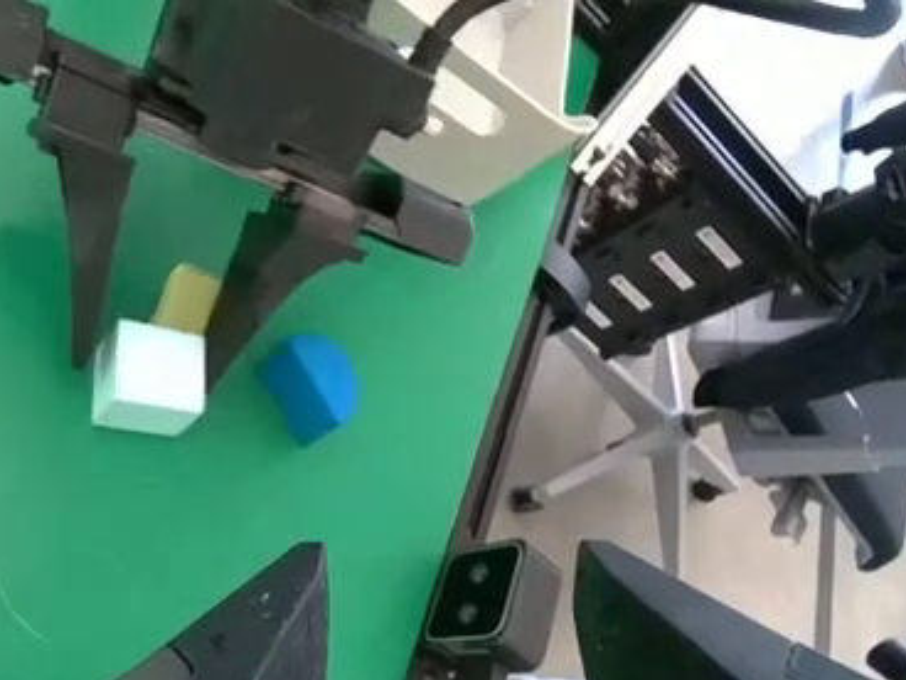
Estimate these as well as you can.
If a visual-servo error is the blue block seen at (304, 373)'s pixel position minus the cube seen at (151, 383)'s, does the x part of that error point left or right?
right

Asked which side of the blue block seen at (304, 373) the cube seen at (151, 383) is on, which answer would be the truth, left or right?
left

